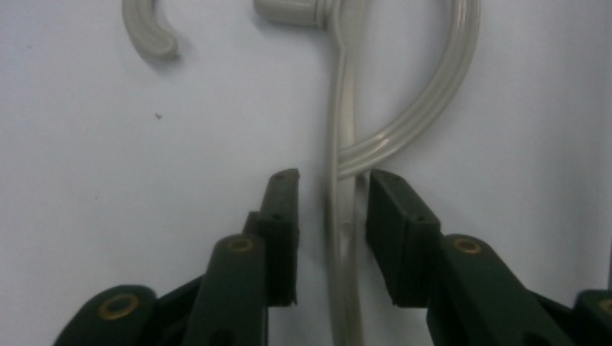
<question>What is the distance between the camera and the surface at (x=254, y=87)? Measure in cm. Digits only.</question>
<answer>12.2</answer>
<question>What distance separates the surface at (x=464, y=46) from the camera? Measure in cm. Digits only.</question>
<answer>11.4</answer>
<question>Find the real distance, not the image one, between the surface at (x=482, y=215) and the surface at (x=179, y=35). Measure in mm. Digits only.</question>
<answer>135</answer>
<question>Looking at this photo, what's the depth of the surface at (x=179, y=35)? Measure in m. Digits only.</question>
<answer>0.127</answer>
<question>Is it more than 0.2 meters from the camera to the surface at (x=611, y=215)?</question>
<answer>Nope</answer>
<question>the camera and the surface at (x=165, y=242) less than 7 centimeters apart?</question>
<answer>Nope</answer>
